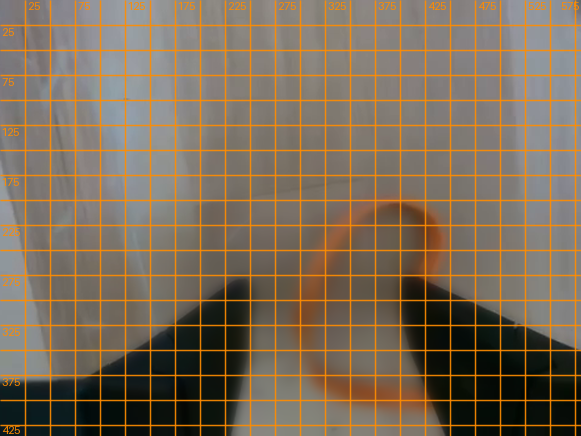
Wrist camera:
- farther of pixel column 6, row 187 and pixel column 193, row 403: Pixel column 6, row 187.
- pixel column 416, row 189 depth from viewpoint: 11.6 centimetres.
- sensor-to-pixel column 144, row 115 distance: 10.5 centimetres.
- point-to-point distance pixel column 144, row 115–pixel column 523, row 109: 11.0 centimetres.
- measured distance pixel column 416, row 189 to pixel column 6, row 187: 11.3 centimetres.
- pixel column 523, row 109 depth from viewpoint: 11.8 centimetres.
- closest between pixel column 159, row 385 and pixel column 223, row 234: Pixel column 159, row 385.
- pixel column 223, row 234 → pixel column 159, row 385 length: 6.0 centimetres.
